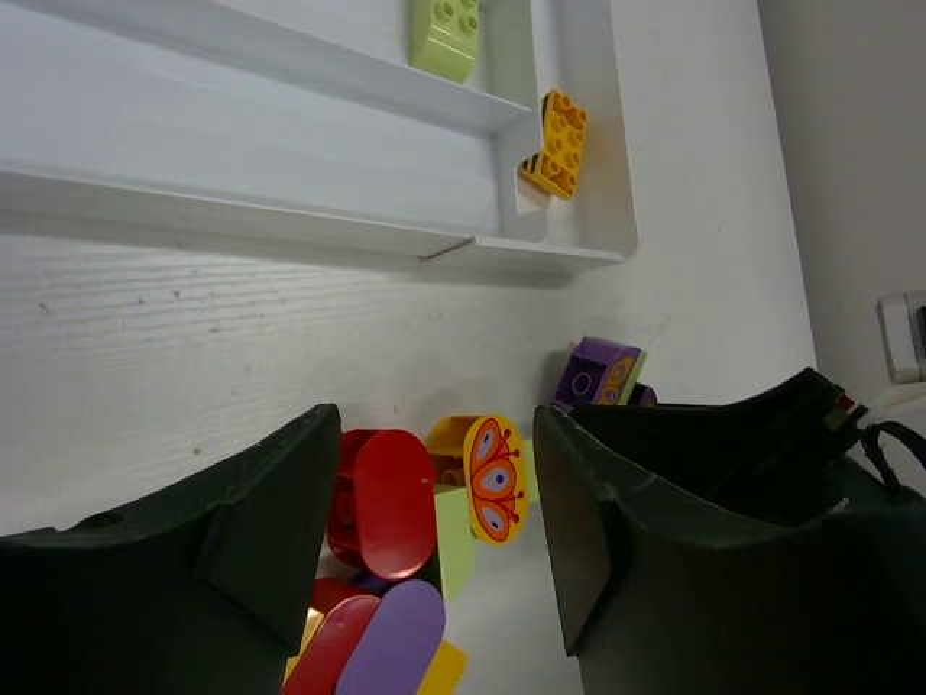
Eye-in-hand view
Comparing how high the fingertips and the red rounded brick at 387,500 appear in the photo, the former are higher.
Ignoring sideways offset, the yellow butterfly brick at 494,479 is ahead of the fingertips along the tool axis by 1.7 inches.
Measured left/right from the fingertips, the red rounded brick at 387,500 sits 1.1 inches left.
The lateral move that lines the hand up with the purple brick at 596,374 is 3.1 inches right.
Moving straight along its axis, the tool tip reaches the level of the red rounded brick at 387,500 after 0.8 inches.
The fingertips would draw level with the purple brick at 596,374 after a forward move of 4.2 inches.
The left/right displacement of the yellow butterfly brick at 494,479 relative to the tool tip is 0.8 inches right.
